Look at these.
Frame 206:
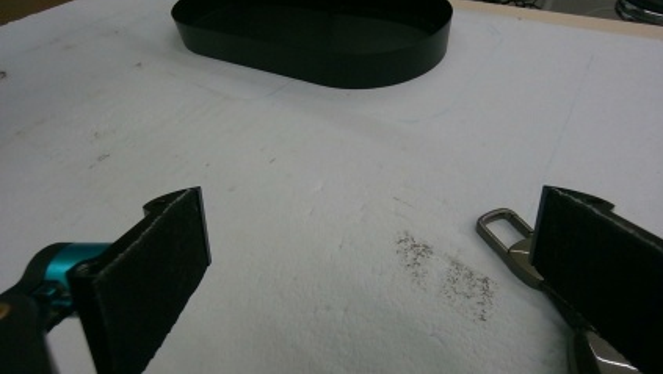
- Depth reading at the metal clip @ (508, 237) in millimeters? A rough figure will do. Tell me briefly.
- It's about 169 millimeters away.
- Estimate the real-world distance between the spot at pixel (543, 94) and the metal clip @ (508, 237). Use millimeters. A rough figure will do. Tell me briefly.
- Around 137 millimeters, point to point.
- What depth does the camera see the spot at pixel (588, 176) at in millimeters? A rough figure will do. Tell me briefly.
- It's roughly 191 millimeters from the lens.
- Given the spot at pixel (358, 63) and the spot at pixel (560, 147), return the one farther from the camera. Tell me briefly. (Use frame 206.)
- The spot at pixel (358, 63), it's more distant.
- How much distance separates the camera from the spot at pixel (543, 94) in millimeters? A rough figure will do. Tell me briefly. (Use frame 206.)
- It's about 246 millimeters away.
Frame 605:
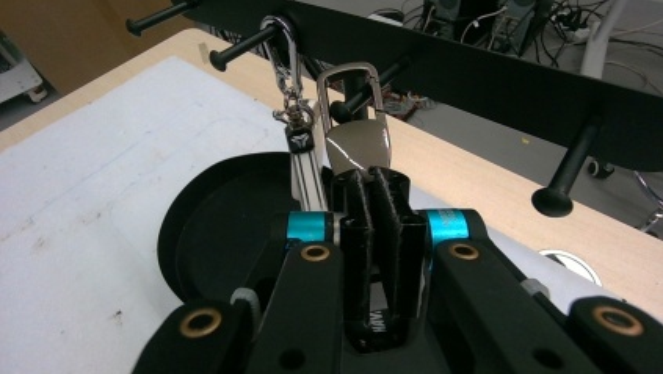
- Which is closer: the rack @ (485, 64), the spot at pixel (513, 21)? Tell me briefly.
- I'd say the rack @ (485, 64).
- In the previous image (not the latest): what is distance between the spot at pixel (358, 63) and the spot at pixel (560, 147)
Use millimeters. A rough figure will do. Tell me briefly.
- It's about 147 millimeters.
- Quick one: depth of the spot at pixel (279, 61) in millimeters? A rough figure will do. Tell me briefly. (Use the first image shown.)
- It's about 287 millimeters away.
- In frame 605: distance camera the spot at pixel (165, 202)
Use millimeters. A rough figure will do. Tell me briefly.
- The depth is 337 millimeters.
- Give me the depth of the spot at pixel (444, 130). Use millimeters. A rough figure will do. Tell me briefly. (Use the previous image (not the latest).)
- 228 millimeters or so.
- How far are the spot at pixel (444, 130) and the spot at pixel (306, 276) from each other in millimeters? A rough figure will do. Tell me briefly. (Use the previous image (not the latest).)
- They're about 135 millimeters apart.
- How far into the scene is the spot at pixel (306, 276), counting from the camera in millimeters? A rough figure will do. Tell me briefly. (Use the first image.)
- Somewhere near 165 millimeters.
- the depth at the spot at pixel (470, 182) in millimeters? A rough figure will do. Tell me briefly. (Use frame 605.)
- Approximately 339 millimeters.
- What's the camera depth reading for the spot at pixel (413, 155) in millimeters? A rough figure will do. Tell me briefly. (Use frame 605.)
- It's 366 millimeters away.
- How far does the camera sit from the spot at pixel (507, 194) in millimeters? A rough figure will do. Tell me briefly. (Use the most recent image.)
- About 327 millimeters.
